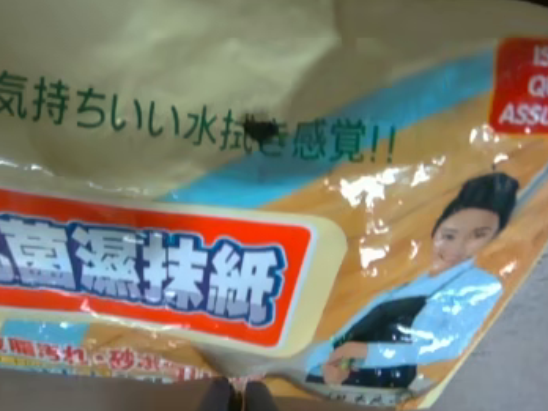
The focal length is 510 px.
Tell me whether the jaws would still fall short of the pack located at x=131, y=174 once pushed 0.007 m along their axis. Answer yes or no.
Yes
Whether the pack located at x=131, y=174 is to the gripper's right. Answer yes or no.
No
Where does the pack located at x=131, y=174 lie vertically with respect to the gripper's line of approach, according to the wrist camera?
Up by 0.039 m
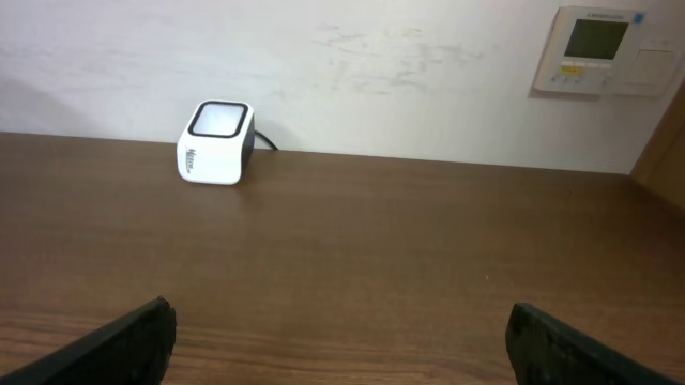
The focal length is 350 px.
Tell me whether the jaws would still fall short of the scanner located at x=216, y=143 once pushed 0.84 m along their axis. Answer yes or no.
No
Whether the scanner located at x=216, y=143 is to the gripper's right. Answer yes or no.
No
